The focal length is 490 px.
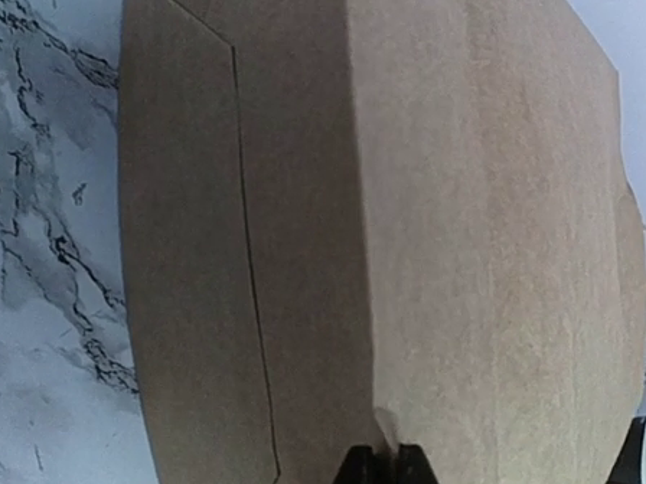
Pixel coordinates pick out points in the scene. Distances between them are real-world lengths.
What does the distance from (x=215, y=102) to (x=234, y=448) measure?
8.8cm

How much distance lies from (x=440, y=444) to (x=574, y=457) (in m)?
0.132

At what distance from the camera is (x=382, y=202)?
0.292ft

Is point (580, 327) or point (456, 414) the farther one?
point (580, 327)

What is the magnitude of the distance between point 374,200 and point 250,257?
3.3 cm

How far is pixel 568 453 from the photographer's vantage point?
0.181 metres

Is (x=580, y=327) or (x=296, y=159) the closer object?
(x=296, y=159)

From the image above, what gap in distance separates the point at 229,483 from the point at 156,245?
2.80 inches

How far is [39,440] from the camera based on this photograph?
0.138m

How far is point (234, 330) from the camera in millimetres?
113

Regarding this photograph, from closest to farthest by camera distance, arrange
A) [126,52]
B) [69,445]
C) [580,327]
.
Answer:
1. [69,445]
2. [126,52]
3. [580,327]

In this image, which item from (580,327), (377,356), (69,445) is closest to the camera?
(377,356)

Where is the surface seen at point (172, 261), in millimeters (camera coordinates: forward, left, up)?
(133, 42, -6)

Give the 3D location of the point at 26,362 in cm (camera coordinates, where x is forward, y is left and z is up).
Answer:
(14.0, 9.9, -4.1)

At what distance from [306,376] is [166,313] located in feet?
0.198

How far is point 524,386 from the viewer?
14.1 centimetres

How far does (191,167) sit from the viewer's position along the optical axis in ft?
0.405

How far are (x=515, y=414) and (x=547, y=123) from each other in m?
0.107

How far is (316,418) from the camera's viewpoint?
0.095 m

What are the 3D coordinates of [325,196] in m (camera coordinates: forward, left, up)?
(0.091, 0.000, 0.008)

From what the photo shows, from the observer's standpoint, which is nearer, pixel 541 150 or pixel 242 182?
pixel 242 182

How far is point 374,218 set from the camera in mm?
87

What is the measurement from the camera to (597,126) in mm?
228
